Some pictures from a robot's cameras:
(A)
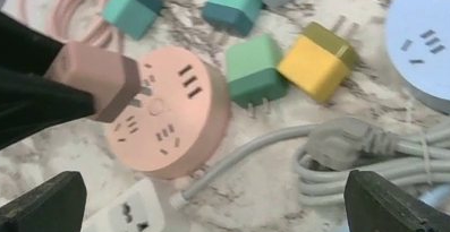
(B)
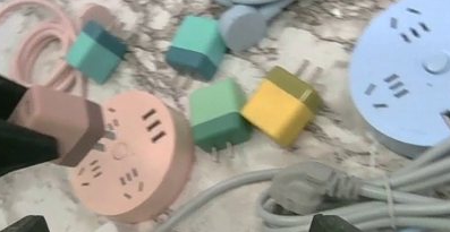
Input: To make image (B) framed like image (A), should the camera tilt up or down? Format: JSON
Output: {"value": "down"}
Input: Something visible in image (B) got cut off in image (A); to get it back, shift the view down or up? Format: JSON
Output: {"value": "up"}
